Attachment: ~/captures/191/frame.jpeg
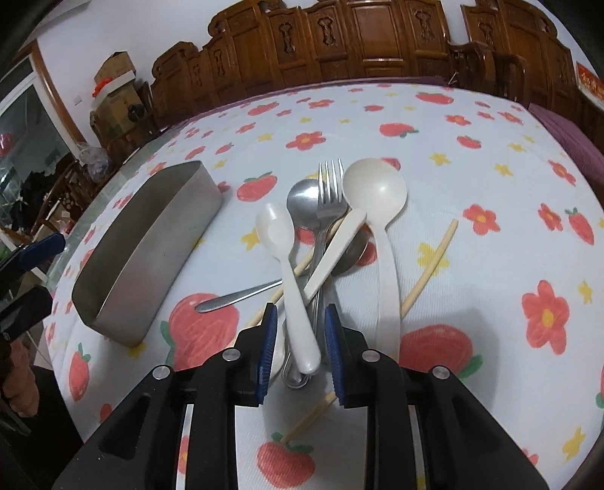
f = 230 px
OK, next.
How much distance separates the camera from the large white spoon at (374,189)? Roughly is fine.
approx. 178 mm
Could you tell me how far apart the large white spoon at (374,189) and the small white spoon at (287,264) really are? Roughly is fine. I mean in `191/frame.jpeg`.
approx. 93 mm
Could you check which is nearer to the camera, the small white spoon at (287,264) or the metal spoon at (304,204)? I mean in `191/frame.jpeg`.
the small white spoon
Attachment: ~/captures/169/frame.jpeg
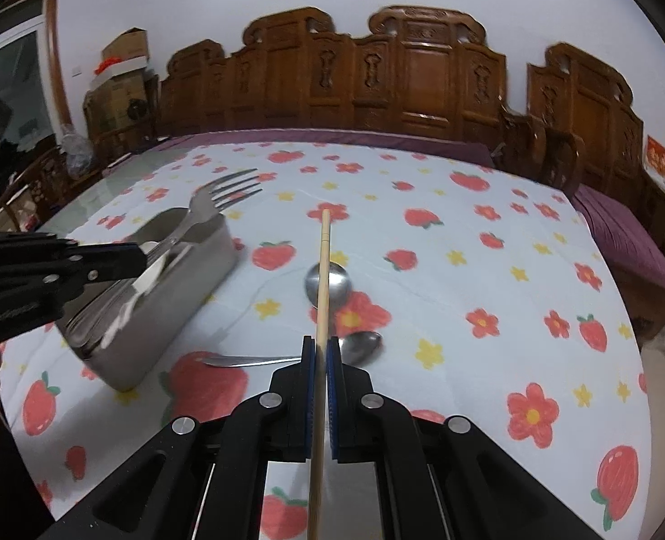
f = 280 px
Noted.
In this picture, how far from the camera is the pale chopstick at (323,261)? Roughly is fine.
approx. 161 mm
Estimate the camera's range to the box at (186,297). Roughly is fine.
approx. 233 mm
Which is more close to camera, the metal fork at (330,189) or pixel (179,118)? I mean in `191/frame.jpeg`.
the metal fork at (330,189)
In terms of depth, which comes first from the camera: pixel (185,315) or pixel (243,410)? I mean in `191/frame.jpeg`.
pixel (243,410)
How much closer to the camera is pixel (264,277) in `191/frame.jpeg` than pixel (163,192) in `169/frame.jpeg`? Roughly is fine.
317 mm
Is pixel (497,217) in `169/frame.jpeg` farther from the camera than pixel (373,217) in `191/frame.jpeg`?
yep
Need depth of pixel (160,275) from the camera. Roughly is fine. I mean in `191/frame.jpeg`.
approx. 186 mm
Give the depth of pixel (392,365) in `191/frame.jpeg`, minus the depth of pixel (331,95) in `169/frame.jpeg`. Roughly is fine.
-1052 mm
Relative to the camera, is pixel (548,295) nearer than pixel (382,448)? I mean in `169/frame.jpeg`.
nope
